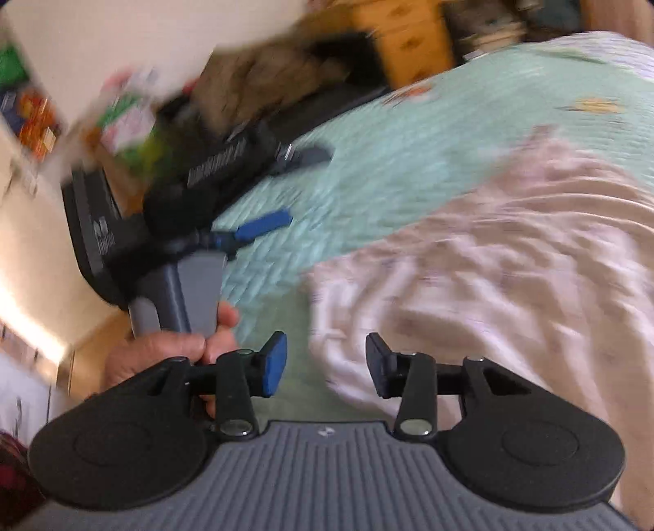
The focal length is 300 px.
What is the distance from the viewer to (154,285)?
0.508 ft

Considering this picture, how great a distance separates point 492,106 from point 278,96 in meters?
0.92

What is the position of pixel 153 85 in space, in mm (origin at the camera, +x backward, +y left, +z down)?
(-1082, 837, -875)

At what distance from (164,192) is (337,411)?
0.17 meters

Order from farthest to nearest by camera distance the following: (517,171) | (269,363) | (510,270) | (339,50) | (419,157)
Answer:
(339,50), (419,157), (517,171), (510,270), (269,363)

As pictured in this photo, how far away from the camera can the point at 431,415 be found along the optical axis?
0.199ft

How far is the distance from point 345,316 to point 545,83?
1.898 ft

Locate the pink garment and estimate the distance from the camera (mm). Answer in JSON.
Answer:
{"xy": [510, 266], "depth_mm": 207}

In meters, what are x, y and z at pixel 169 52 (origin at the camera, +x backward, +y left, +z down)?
(-1.025, 0.763, -1.031)

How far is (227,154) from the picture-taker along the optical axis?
0.15 m

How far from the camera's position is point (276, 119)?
103.5cm

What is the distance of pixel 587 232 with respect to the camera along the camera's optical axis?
0.632 feet

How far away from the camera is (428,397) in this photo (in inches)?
2.69

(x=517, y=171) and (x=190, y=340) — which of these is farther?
(x=517, y=171)

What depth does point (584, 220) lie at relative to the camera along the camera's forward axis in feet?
0.66

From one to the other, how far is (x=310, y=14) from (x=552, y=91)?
128.7cm

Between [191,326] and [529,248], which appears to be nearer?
[191,326]

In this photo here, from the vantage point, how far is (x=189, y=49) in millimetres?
1065
